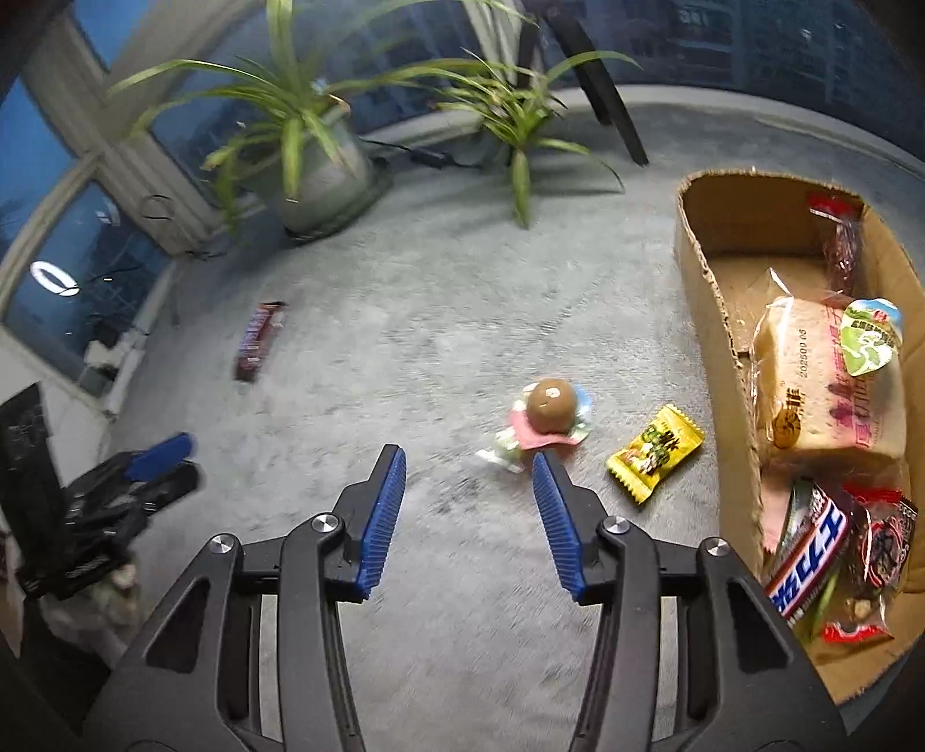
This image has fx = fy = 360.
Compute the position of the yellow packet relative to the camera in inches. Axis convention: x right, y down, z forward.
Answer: [4.0, 1.3, 5.9]
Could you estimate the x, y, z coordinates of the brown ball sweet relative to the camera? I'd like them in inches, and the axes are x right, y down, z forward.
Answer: [1.6, 0.7, 6.6]
